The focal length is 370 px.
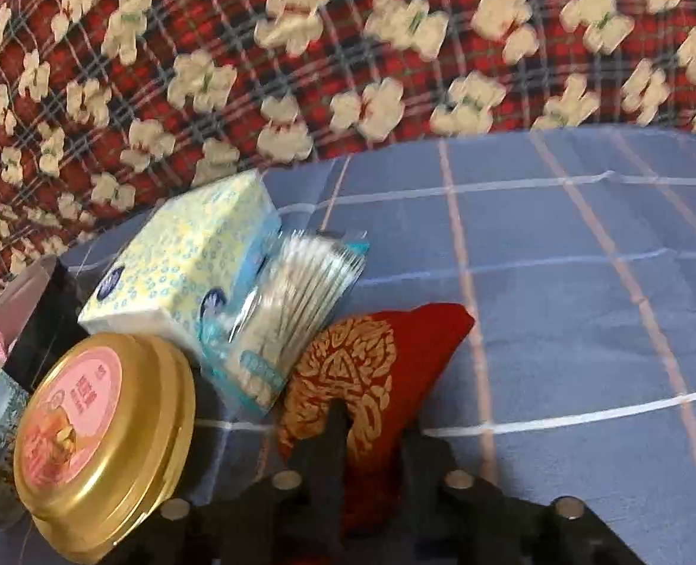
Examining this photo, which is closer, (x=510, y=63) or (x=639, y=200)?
(x=639, y=200)

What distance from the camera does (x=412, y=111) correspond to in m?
0.33

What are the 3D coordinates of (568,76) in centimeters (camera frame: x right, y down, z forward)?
(20.9, -20.9, 26.7)

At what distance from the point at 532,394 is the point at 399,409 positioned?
6.8 centimetres

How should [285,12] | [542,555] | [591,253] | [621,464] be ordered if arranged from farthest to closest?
[285,12] → [591,253] → [621,464] → [542,555]

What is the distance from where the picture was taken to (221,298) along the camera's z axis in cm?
19.9

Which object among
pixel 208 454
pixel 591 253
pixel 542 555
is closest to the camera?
pixel 542 555

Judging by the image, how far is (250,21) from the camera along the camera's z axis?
0.855 ft

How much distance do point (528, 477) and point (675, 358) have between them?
91mm

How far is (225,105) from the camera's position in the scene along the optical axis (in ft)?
1.06

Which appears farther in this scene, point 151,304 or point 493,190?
point 493,190

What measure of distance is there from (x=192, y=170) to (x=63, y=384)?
30.5 centimetres

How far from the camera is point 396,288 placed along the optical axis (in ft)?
0.64

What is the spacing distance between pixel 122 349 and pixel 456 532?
0.15m

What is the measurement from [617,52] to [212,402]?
1.451ft

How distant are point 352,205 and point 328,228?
0.101 ft

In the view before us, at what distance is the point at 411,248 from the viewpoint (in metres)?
0.22

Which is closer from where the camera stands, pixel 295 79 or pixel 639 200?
pixel 639 200

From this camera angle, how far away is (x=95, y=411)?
11.5cm

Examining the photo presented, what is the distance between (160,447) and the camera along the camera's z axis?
10.9 cm

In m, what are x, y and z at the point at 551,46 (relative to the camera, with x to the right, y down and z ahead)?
(0.185, -0.229, 0.251)

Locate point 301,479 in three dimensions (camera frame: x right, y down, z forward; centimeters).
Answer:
(-1.1, 4.5, 7.5)

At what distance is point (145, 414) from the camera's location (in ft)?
0.38
